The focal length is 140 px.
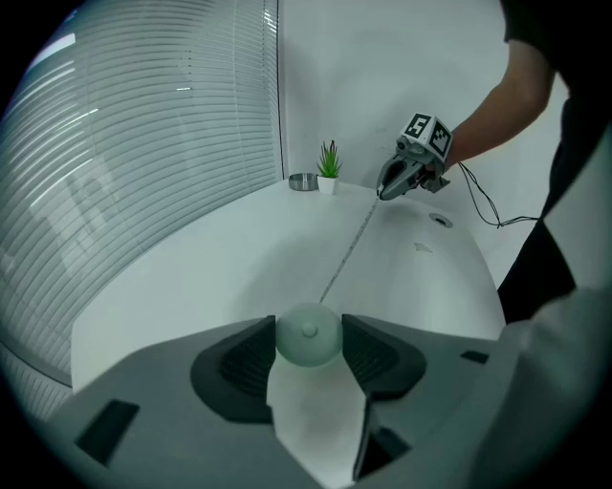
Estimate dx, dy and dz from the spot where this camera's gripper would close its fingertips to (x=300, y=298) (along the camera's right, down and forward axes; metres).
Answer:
(-0.014, 0.009, 0.048)

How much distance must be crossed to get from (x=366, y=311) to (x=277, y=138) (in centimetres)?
60.8

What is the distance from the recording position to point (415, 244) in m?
0.22

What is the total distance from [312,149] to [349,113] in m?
0.25

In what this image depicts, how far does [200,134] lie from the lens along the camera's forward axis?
26.9 cm

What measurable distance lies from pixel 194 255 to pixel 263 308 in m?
0.17

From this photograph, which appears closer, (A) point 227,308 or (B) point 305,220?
(A) point 227,308

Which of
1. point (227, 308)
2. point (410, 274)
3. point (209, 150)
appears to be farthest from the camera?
point (209, 150)

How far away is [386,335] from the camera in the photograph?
60 millimetres

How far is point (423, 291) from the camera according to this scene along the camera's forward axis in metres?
0.15

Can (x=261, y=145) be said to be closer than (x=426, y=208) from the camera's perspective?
No

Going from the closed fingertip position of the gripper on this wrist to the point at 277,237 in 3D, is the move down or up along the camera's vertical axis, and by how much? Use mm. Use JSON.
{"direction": "up", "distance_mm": 65}

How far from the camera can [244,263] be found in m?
0.20

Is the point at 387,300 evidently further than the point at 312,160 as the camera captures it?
No

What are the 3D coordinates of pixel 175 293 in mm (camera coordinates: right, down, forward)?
(-185, 71, 157)

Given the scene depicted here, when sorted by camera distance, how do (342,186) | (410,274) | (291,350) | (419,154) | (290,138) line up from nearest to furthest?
(291,350) < (410,274) < (419,154) < (342,186) < (290,138)

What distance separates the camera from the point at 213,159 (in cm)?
33.1

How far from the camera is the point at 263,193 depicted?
39.9 centimetres

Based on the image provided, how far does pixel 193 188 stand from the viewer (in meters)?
0.32

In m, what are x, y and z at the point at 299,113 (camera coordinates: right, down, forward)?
(-0.027, -0.545, 0.478)

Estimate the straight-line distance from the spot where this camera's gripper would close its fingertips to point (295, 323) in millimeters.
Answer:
20

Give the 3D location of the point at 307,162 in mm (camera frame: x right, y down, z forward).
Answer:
(6, -410, 670)

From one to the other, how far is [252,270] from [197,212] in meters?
0.31

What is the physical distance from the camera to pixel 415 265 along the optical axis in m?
0.18

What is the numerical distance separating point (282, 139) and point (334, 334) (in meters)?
0.62

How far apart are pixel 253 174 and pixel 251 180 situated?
26 millimetres

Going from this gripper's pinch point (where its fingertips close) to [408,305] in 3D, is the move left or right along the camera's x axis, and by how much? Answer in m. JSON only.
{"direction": "right", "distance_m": 0.113}
